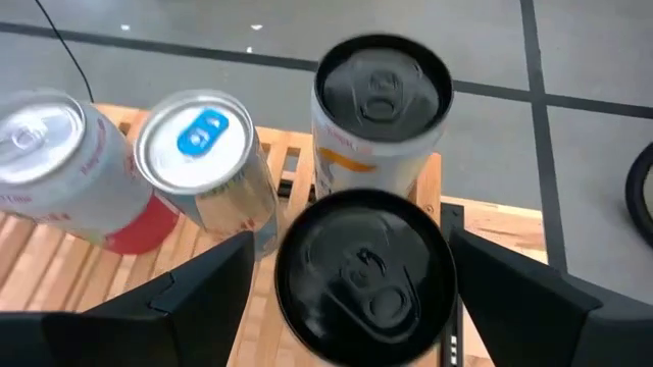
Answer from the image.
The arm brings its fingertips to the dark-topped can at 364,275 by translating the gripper 0 cm to the right, 1 cm down and 1 cm back.
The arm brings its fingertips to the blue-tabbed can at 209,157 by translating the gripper 6 cm to the left, 2 cm up and 4 cm forward.
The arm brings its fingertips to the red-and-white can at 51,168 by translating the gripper 14 cm to the left, 1 cm up and 5 cm forward.
